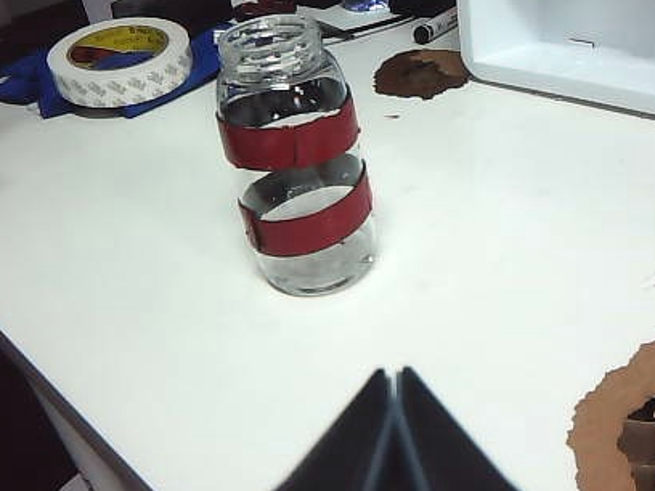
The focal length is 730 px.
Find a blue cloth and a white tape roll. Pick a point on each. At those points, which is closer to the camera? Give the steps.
Blue cloth: pixel (26, 84), depth: about 66.1 cm
White tape roll: pixel (87, 85), depth: about 58.0 cm
Compare the depths: 58.0 < 66.1
Answer: white tape roll
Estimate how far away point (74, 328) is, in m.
0.37
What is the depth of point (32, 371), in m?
0.35
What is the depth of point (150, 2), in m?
0.69
